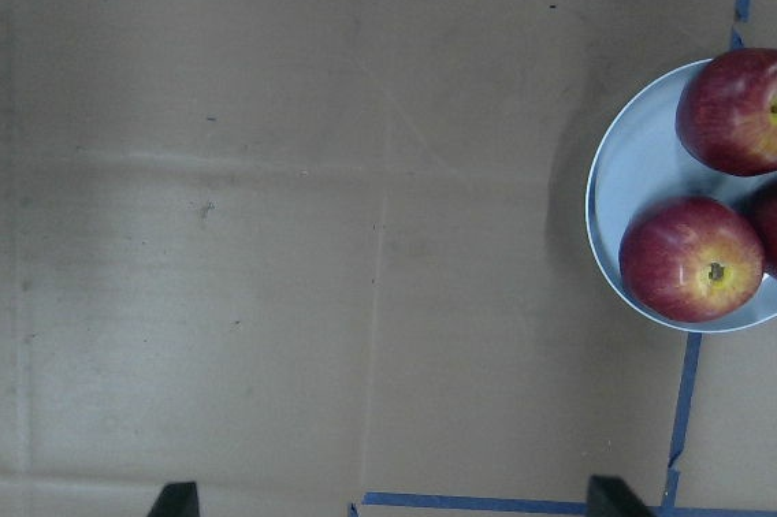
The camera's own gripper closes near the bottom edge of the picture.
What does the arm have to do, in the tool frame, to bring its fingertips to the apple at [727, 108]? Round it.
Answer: Right by 0.21 m, up by 0.13 m, forward by 0.22 m.
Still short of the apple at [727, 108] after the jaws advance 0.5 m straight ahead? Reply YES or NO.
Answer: NO.
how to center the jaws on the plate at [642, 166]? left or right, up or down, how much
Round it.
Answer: Right by 0.19 m, up by 0.10 m.
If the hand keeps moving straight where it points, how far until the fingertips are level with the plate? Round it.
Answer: 0.28 m.
